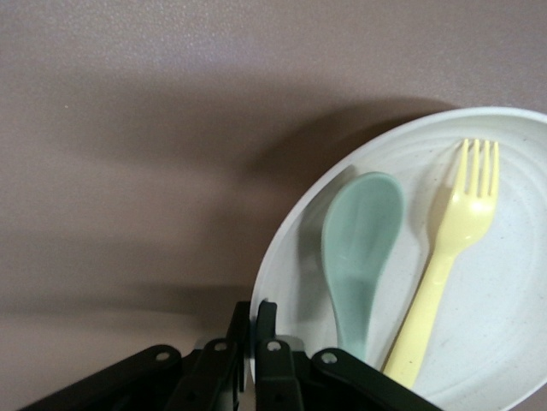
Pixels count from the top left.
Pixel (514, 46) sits 14.8 cm from the camera.
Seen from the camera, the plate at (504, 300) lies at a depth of 20.1 cm.
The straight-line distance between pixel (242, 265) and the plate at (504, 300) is 16.2 cm.
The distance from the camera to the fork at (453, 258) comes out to 17.6 cm.
